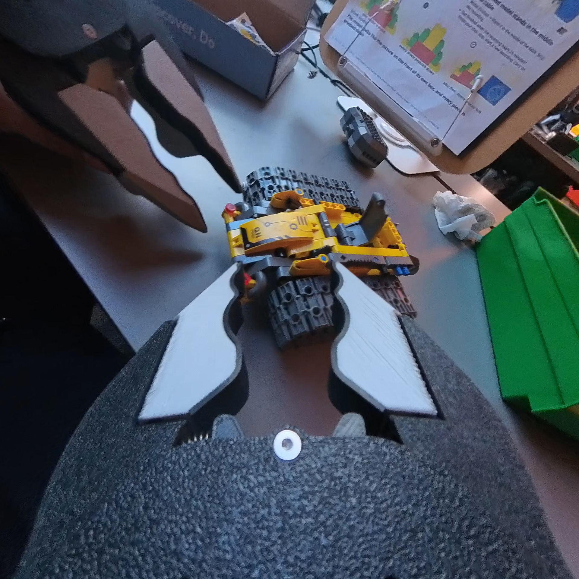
Estimate depth: pixel (45, 32). (Unit: mm) Looking through the camera, pixel (45, 32) is about 115 mm away.
For this image, is the camera closer to pixel (504, 412) or not, when compared with pixel (2, 35)? Reply YES or NO. NO
Tell me the distance from the viewpoint to pixel (82, 30). (Unit: mm) The distance between the lens and pixel (82, 30) is 124 mm.
